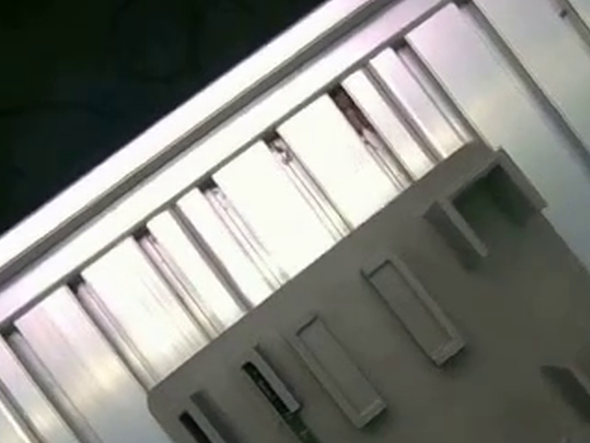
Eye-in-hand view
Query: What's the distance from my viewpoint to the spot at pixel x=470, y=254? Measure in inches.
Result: Roughly 13.2 in from the viewpoint.
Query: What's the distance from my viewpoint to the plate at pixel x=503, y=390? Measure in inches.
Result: Roughly 13.3 in from the viewpoint.
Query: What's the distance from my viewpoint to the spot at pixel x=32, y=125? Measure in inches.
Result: Roughly 47.9 in from the viewpoint.
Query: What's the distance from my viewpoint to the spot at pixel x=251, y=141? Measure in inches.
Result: Roughly 14.7 in from the viewpoint.
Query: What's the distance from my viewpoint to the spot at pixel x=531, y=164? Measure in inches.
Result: Roughly 14.4 in from the viewpoint.
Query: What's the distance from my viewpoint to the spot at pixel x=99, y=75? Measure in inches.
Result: Roughly 48.2 in from the viewpoint.
